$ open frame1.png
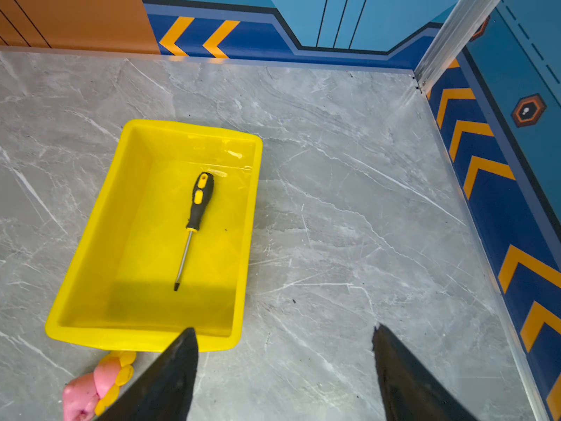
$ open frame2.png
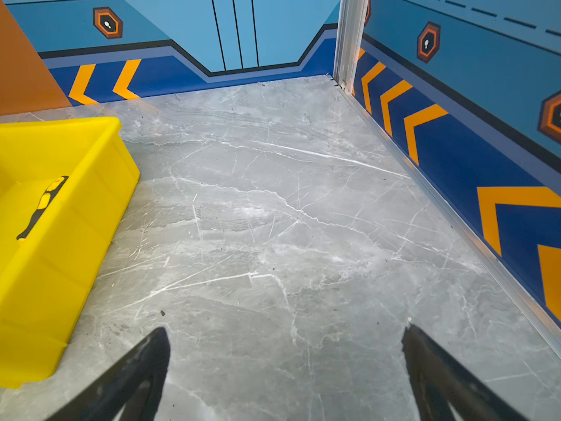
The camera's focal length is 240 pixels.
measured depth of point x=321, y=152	34.4 cm
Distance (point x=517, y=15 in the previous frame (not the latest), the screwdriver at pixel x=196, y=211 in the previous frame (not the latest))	57.7 cm
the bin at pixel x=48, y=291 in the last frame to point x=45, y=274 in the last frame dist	1.3 cm
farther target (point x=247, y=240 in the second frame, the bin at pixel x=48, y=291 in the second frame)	point x=247, y=240 in the second frame
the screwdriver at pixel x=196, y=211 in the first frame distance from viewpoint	32.9 cm
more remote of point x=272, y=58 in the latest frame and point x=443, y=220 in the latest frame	point x=272, y=58 in the latest frame
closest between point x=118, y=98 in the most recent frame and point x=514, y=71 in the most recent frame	point x=514, y=71 in the most recent frame
